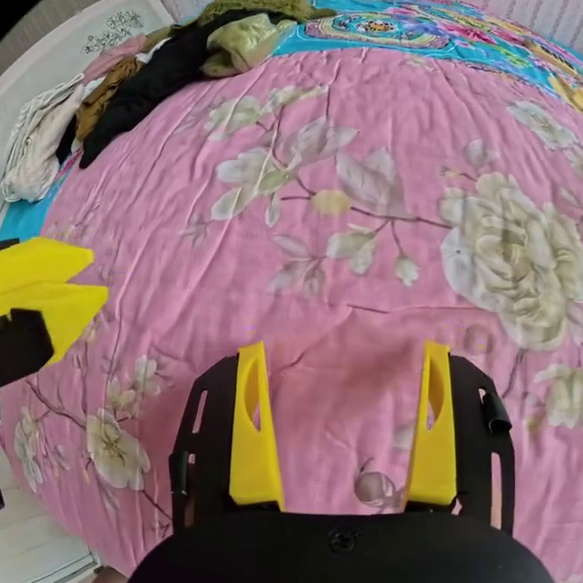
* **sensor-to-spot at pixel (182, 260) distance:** 0.213 meters.
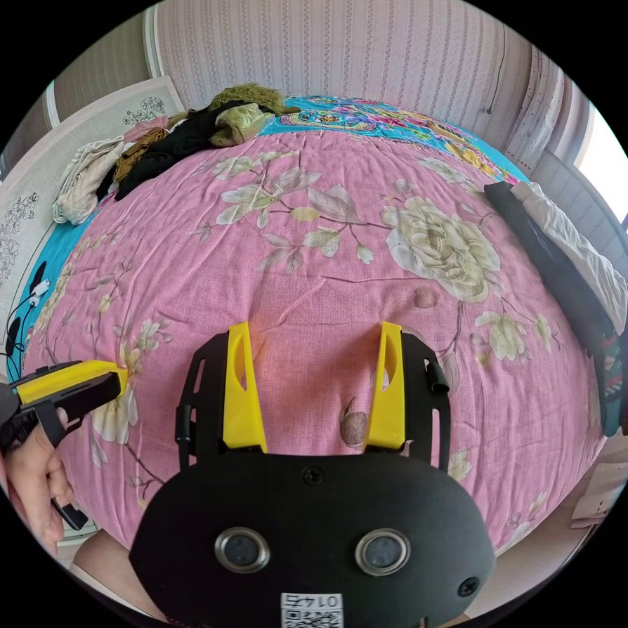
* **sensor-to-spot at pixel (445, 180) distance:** 0.253 meters.
